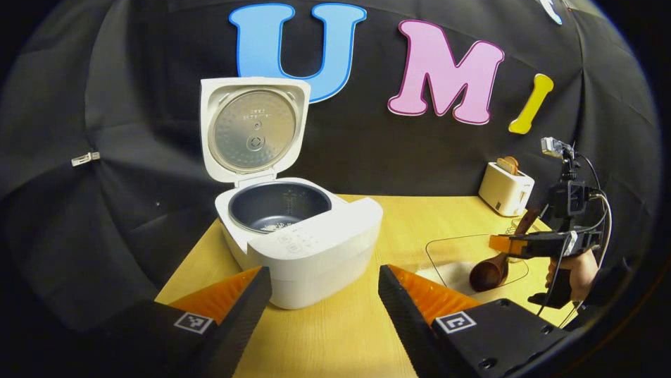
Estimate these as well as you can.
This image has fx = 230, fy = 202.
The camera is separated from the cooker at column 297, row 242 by 0.282 m.
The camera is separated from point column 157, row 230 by 0.601 m.
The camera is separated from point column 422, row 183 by 0.732 m.
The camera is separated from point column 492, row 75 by 0.478 m.
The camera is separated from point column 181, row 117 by 0.513 m.
